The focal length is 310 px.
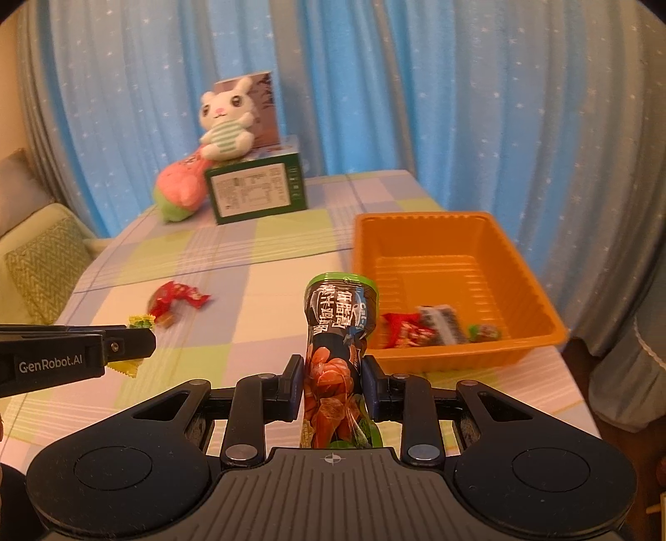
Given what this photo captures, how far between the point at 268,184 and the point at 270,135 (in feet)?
0.528

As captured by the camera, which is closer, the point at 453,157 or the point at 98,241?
the point at 453,157

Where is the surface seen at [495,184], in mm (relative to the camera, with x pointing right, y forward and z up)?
(481, 790, 304)

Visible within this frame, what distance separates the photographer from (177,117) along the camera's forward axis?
83.2cm

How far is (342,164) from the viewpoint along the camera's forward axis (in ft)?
3.021

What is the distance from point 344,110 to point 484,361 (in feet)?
2.673

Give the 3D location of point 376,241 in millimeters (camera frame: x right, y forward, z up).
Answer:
(68, 464, 71)

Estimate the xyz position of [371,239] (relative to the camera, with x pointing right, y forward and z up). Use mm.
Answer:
(59, 460, 72)

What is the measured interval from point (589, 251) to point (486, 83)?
2.135ft

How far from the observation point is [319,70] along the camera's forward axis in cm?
70.4

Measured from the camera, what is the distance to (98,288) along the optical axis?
19.96 inches

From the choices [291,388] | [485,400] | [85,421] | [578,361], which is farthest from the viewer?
[578,361]

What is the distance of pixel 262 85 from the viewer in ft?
1.934

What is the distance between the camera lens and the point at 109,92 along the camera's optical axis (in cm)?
81.3

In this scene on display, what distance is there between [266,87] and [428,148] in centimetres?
48.9

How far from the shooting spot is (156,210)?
80.5 cm

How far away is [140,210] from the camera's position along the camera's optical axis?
1.178 m

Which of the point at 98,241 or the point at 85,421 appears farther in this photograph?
the point at 98,241

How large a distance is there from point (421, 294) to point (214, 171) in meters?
0.465

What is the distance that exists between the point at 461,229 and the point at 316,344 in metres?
0.381

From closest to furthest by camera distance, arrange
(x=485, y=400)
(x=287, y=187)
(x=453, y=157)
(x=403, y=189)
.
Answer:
(x=485, y=400)
(x=287, y=187)
(x=403, y=189)
(x=453, y=157)

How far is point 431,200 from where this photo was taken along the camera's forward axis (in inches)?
24.86

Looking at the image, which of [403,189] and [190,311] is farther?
[403,189]
